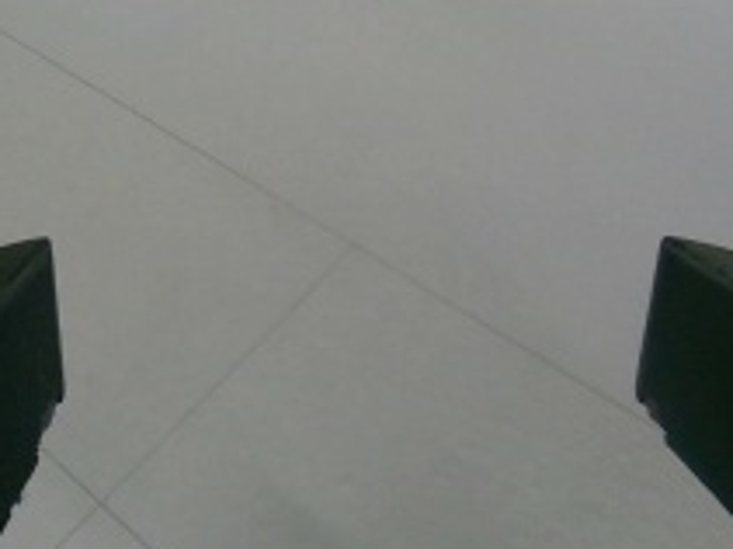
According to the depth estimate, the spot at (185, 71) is 246 mm from the camera.
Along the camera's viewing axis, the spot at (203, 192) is 215 mm out.
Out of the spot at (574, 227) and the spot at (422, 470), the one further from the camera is the spot at (574, 227).
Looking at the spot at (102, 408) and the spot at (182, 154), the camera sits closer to the spot at (102, 408).
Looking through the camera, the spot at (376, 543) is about 163 mm away.
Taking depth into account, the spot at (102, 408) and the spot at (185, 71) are 124 mm apart.
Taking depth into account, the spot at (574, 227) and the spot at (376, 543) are 106 mm apart.
